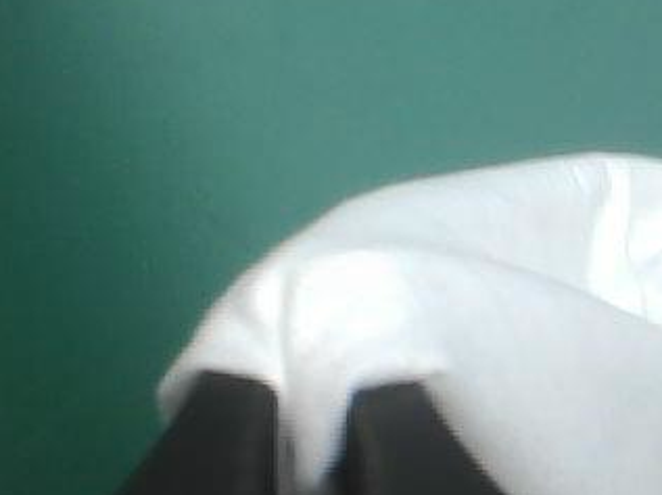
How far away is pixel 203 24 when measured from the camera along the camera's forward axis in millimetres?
490

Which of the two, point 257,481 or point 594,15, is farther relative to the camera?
point 594,15

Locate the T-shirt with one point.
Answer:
[648,362]

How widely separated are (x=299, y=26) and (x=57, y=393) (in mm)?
200

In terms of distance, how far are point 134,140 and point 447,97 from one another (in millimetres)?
146

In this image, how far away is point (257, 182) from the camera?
46.2 cm

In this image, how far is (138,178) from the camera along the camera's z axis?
0.47 metres

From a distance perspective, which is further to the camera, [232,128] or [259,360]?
[232,128]

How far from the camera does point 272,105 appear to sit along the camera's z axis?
1.556ft

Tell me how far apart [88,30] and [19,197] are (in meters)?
0.09

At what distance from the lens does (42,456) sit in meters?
0.43

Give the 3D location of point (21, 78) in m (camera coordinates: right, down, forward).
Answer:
(-0.147, -0.080, 0.483)

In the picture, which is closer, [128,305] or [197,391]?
[197,391]

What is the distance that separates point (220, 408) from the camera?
0.10 metres

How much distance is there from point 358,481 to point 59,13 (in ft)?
1.47

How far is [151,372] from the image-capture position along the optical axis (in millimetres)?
437

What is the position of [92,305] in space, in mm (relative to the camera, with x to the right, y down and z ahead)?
(-102, 25, 446)

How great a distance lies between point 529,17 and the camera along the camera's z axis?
1.592 feet
